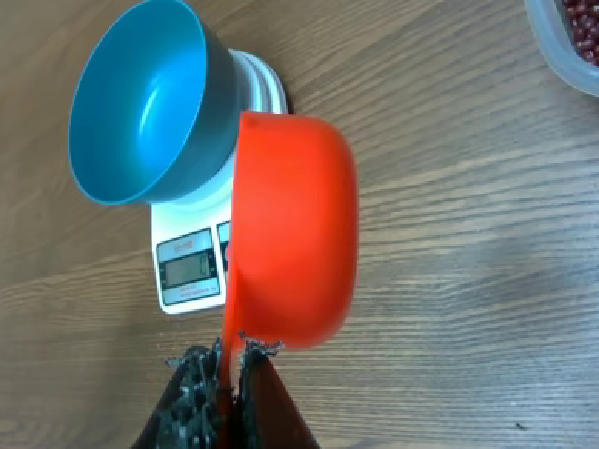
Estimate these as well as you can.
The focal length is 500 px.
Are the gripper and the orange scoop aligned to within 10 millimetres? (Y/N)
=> N.
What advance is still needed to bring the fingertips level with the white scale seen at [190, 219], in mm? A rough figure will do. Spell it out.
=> Three hundred six millimetres.
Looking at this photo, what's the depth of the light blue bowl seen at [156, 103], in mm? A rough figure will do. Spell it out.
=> Four hundred fifty-eight millimetres.
